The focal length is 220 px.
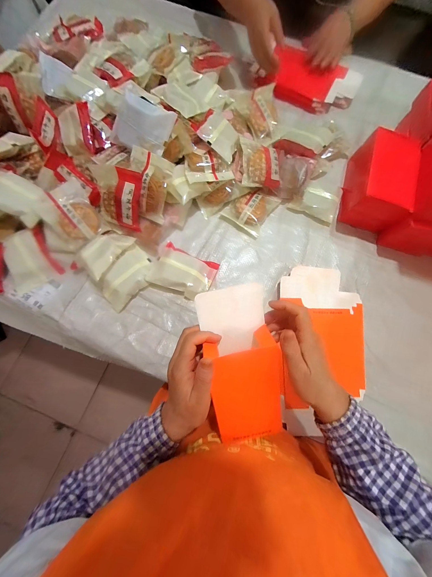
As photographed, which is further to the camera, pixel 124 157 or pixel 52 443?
pixel 52 443

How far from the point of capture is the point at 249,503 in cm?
18.9

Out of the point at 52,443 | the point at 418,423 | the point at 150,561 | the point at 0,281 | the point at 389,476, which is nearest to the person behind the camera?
the point at 150,561

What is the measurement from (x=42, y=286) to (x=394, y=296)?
0.743 metres

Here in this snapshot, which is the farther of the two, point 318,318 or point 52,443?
point 52,443

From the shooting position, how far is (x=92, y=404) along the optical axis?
971mm

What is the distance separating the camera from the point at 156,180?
42.3 cm

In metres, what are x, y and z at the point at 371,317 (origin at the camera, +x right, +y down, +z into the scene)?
(0.327, 0.061, 0.472)

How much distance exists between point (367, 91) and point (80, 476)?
0.970 m

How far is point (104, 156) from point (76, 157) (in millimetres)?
83

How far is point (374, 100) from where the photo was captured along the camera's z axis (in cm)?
56.0

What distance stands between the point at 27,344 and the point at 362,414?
131.3 centimetres

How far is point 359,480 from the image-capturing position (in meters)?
0.265

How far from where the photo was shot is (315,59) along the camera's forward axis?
0.535 meters

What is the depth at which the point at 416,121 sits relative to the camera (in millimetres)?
487

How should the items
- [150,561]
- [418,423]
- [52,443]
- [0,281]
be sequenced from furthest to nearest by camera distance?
[52,443] > [0,281] > [418,423] > [150,561]

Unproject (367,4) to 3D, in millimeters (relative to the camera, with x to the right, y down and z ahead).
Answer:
(349, -655, 518)

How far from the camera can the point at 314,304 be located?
0.455 meters

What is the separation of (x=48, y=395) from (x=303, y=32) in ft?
5.602

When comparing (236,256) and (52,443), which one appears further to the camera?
(52,443)

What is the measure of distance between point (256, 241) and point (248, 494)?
0.420 meters

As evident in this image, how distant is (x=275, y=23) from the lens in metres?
0.480

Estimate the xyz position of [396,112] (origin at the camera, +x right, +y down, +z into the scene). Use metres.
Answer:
(0.441, -0.429, 0.548)
